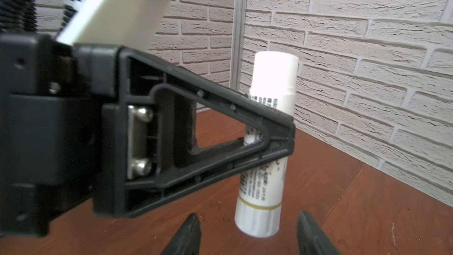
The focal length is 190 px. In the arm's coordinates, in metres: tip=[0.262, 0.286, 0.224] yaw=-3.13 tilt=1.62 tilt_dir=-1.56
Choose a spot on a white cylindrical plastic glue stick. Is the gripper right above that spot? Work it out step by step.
White cylindrical plastic glue stick: pixel (275, 66)
Spot straight below the gripper: (244, 232)
Gap right in the image ≈ 0.009 m
Gap up in the image ≈ 0.028 m
Image right, in the arm's axes = (cos(yaw), sin(yaw)) = (cos(-3.13), sin(-3.13)) = (-1.000, -0.012)
Image up, in the arm's axes = (-sin(yaw), cos(yaw)) = (0.012, -1.000)
Move = gap right × image right + gap up × image up = 0.009 × (-1.000, -0.012) + 0.028 × (0.012, -1.000) = (-0.009, -0.028) m
Target = tip + move = (0.262, 0.286) + (-0.009, -0.028) = (0.253, 0.258) m
Length of the move = √((-0.009)² + (-0.028)²) = 0.029 m
Lined up (within 0.02 m)? 0.029 ≥ 0.02, so no
